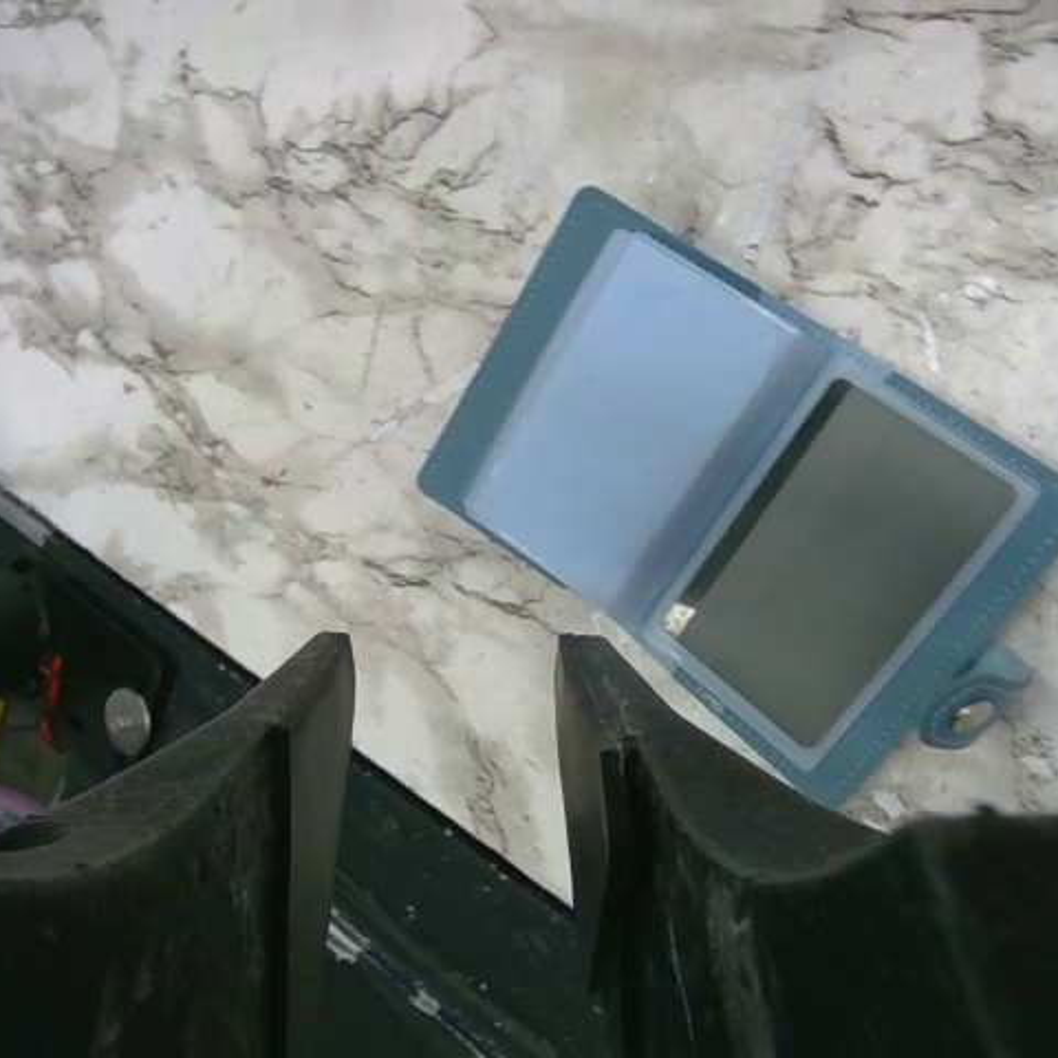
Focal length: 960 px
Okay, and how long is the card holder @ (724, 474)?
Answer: Approx. 6.6 inches.
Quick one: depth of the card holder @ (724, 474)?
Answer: Approx. 10.3 inches.
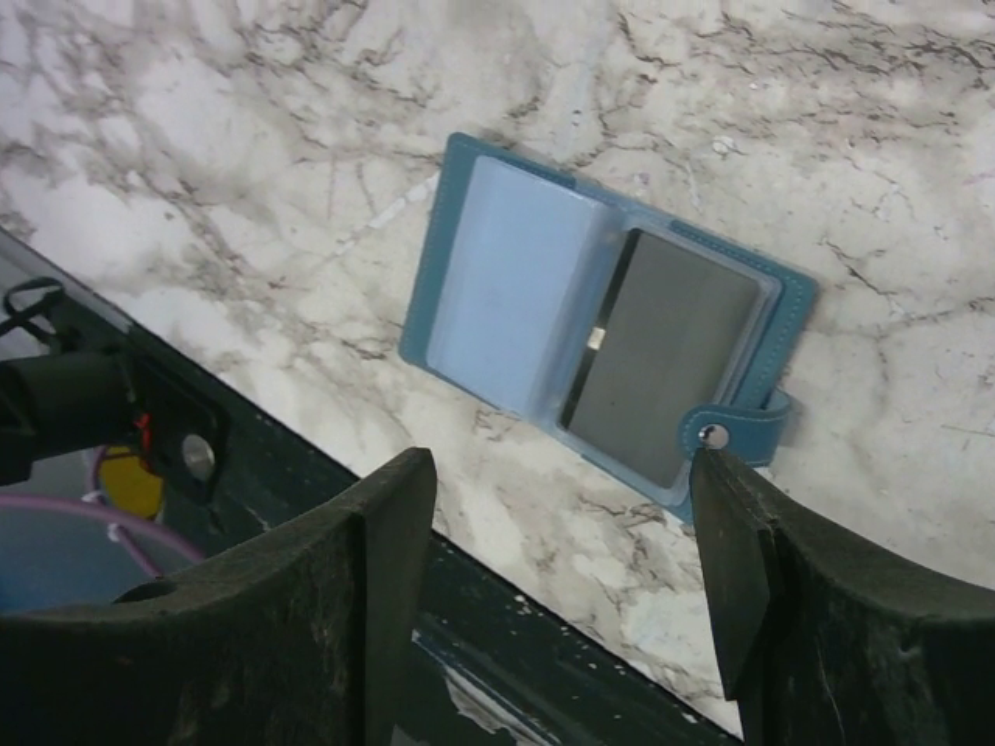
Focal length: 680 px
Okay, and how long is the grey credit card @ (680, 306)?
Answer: Approx. 3.4 inches.
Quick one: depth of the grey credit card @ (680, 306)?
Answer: Approx. 9.6 inches.
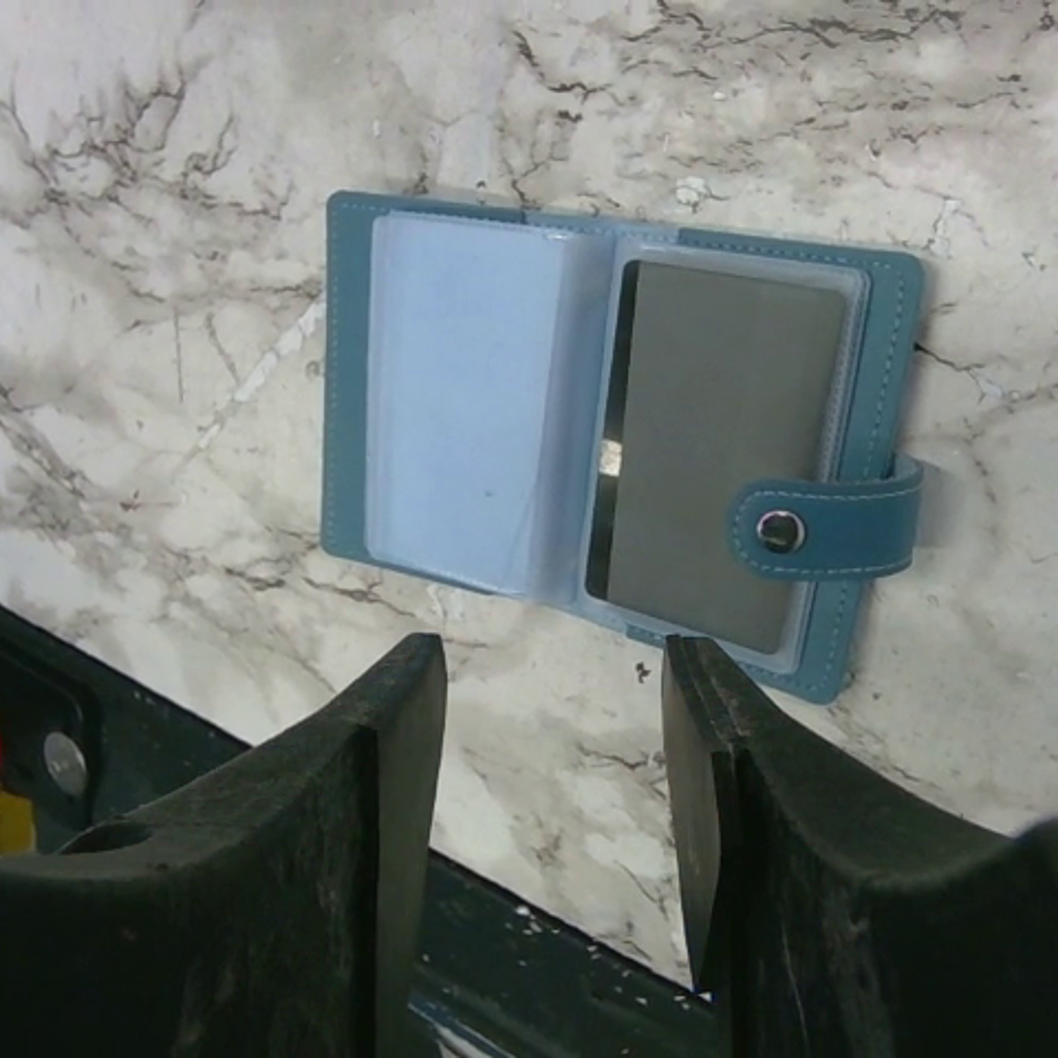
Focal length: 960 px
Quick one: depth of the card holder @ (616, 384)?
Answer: Approx. 9.1 inches.
